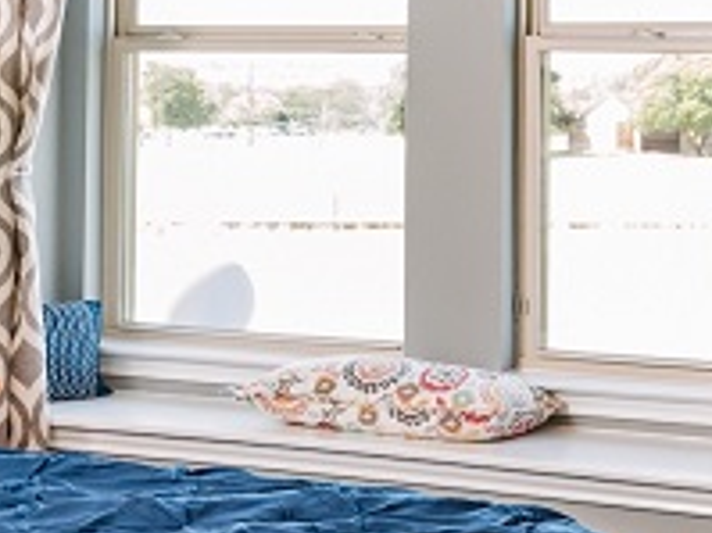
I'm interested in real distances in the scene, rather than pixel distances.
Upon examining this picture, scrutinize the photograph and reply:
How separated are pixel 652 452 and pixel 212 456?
946 millimetres

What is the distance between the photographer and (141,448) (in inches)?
175

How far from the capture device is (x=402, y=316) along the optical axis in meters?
4.60

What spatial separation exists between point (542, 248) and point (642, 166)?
285 millimetres

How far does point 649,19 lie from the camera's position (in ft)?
14.1

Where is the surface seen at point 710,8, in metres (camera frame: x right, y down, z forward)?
(0.74, -0.54, 4.23)

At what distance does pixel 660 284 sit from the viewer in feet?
14.1

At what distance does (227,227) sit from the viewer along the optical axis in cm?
483

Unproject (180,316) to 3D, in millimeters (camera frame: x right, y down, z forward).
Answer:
(-415, 120, 4899)

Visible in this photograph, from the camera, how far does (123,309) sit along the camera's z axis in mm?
4972

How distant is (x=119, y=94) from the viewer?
493 centimetres

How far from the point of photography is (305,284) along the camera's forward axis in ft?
15.6

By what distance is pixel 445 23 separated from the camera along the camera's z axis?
4.39 meters

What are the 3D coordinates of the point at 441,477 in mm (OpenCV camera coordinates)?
(176, 428, 4115)

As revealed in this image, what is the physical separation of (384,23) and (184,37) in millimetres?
514
